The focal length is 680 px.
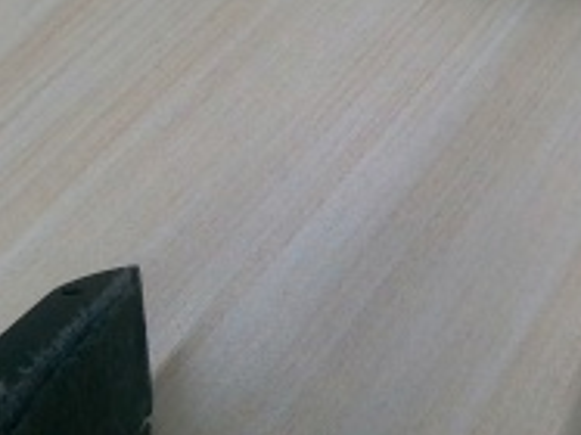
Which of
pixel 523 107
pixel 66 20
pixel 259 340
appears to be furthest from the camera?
pixel 66 20

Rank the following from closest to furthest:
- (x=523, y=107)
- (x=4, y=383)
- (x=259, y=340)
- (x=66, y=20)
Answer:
(x=4, y=383) < (x=259, y=340) < (x=523, y=107) < (x=66, y=20)

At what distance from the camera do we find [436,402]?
101mm

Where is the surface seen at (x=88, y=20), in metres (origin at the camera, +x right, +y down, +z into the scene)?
(-0.042, -0.041, 0.150)

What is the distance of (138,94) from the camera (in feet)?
0.454

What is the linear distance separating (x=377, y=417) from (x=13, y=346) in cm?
5.4

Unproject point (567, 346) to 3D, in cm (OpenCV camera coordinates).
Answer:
(4.4, 2.1, 10.3)

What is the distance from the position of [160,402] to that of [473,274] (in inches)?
2.16

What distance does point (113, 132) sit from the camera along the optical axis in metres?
0.134

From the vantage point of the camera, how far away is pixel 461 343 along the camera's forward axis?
105 mm

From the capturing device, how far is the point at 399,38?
141 millimetres

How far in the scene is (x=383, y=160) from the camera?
4.94 inches

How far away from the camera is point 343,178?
0.124 meters

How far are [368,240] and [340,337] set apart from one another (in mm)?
19

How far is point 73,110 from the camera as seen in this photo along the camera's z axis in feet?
0.451

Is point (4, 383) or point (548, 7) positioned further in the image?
point (548, 7)

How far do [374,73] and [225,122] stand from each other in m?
0.031

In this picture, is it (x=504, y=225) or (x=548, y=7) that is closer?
(x=504, y=225)

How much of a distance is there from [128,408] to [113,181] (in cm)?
5.3

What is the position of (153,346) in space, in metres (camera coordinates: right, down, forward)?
(-0.022, 0.021, 0.110)

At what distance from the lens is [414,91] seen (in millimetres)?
134

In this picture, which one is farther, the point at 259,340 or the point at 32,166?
the point at 32,166

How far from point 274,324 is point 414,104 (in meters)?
0.052
